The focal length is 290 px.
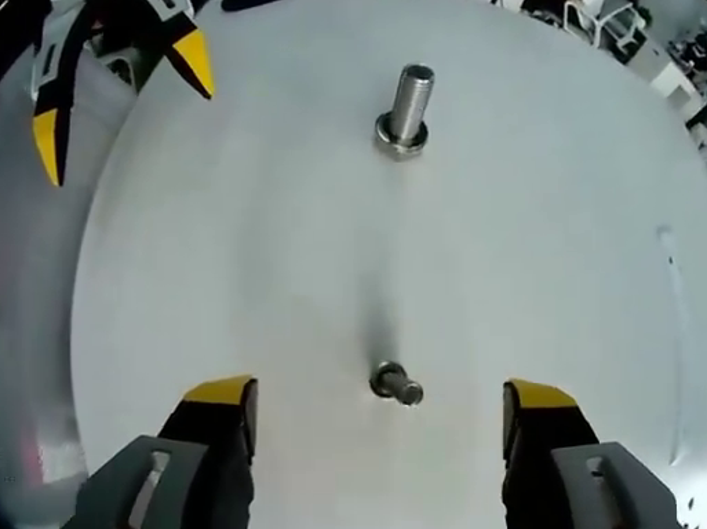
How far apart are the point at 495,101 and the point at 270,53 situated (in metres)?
0.230

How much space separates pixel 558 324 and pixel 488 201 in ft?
0.336

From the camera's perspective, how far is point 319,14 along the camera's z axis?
0.265 metres

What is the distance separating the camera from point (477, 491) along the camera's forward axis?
0.427 feet

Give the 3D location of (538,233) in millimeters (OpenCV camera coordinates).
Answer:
(136, -22, 185)

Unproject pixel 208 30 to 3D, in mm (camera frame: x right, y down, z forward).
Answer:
(-197, -305, 258)

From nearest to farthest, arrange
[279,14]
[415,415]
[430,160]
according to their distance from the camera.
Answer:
[415,415] → [430,160] → [279,14]

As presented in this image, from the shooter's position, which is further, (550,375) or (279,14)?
(279,14)

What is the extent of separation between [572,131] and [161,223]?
39.3 cm

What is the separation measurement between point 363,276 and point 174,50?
0.605 ft

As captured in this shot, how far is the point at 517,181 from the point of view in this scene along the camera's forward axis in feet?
0.647

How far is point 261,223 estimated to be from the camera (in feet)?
0.582

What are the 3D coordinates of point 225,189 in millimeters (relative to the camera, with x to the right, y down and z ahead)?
(-89, -51, 184)

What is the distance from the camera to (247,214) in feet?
0.587

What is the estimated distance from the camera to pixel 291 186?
0.186 metres

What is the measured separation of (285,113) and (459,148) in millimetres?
139

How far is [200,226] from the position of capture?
176 mm

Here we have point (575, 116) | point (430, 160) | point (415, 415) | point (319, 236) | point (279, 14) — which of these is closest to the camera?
point (415, 415)

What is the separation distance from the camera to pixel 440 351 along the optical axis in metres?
0.158

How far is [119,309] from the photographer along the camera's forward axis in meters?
0.156

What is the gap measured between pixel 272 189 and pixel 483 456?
0.218 m

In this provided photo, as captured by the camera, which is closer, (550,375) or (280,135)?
(550,375)

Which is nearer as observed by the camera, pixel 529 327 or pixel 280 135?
pixel 529 327
